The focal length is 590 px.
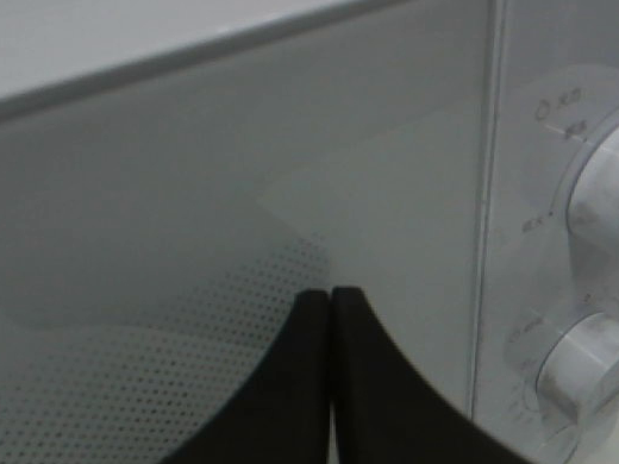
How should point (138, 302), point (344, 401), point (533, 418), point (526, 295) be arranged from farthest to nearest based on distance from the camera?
point (533, 418) > point (526, 295) > point (138, 302) > point (344, 401)

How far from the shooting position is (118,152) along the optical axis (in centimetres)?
8.7

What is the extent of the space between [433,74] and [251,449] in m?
0.072

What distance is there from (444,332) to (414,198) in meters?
0.046

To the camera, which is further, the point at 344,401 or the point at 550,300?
the point at 550,300

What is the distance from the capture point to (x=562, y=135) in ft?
0.421

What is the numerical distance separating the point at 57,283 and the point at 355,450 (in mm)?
53

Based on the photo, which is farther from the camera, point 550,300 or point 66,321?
point 550,300

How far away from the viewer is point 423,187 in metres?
0.121

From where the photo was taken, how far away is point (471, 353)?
16.2 centimetres

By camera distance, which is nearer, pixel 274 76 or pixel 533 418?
pixel 274 76

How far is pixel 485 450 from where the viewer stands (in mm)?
66

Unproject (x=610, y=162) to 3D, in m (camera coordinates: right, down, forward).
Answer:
(0.068, -0.016, 0.132)

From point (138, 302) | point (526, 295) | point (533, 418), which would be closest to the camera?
point (138, 302)

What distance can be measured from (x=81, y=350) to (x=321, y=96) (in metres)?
0.058

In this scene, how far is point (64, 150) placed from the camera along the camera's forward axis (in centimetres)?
8.3

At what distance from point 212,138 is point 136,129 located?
0.46 inches

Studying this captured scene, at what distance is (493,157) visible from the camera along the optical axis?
124 mm

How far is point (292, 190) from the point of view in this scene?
0.105 meters

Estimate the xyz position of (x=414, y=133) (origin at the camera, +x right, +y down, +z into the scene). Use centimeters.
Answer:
(2.0, -1.9, 11.2)

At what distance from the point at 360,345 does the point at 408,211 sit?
0.127ft

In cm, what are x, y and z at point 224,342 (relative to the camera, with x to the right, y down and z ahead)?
(-1.6, 2.1, 11.5)

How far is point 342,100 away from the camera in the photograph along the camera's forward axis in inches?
3.95
